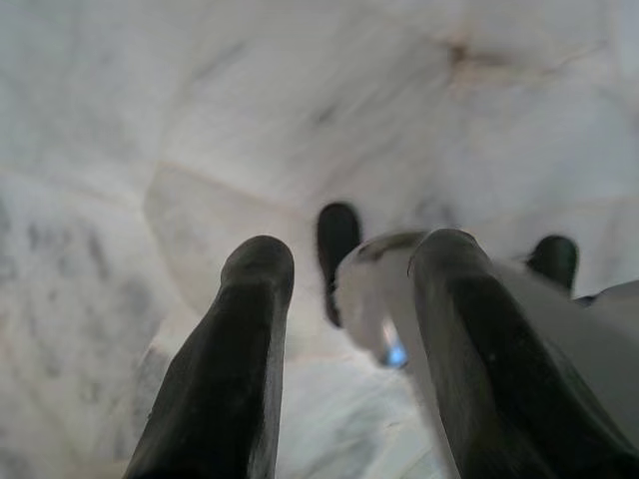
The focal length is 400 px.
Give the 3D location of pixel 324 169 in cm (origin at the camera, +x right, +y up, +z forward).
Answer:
(0.4, 10.6, 58.1)

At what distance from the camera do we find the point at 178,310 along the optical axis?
604 millimetres

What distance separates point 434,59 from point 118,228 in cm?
51.5

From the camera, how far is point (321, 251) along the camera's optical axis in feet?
1.943

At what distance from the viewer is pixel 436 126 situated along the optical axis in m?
0.583

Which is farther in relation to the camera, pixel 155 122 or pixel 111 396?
pixel 111 396

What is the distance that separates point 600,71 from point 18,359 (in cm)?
97.5

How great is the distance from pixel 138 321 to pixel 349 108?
44.6cm

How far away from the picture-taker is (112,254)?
58.5 centimetres

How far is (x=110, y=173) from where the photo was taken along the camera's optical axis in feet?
1.861

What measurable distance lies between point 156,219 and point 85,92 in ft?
0.648

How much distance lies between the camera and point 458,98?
0.578 metres

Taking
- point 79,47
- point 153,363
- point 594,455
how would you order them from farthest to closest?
1. point 153,363
2. point 79,47
3. point 594,455

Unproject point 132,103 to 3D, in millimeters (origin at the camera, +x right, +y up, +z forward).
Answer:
(-265, 195, 554)

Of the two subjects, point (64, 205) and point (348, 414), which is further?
point (348, 414)

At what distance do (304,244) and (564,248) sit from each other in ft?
1.304

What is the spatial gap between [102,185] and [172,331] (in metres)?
0.238

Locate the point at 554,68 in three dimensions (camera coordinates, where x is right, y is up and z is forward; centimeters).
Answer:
(33.9, 25.5, 58.2)

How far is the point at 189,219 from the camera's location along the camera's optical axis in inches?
22.91

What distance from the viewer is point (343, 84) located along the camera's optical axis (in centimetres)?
56.3

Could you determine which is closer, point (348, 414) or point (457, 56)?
point (457, 56)

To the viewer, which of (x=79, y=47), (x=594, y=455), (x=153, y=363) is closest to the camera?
(x=594, y=455)

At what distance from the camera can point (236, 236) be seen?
589 millimetres
